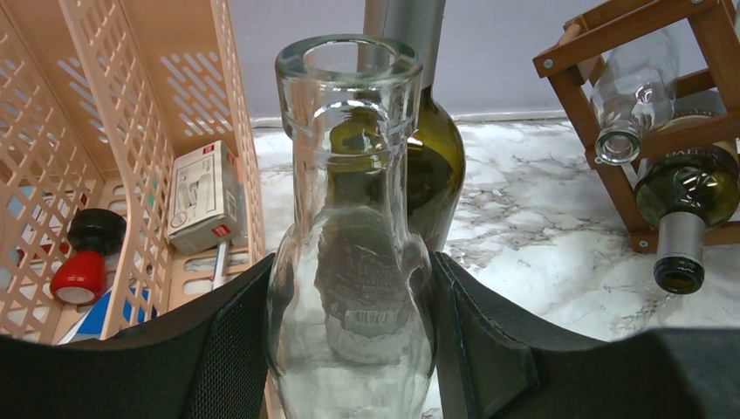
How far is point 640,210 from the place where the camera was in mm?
346

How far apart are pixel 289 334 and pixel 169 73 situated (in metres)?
0.33

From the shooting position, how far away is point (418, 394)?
12.0cm

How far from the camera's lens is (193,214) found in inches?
12.83

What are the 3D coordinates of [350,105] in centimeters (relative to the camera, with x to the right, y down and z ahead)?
(-0.5, -2.5, 8.6)

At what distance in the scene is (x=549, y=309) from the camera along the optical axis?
33.7 cm

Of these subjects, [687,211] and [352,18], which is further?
[352,18]

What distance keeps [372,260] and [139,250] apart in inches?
9.13

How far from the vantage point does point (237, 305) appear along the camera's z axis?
0.09 metres

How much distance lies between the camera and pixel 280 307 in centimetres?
11.0

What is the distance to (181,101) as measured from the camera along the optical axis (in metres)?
0.37

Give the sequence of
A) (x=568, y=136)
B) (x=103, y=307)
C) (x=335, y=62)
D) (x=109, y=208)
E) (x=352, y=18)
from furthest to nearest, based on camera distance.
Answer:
(x=568, y=136)
(x=352, y=18)
(x=109, y=208)
(x=103, y=307)
(x=335, y=62)

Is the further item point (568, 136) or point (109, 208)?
point (568, 136)

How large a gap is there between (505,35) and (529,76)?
8.2 centimetres

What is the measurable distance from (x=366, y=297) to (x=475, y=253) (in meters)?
0.29

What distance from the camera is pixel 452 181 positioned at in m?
0.17

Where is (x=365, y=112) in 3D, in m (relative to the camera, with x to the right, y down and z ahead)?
(-0.002, -0.024, 0.087)
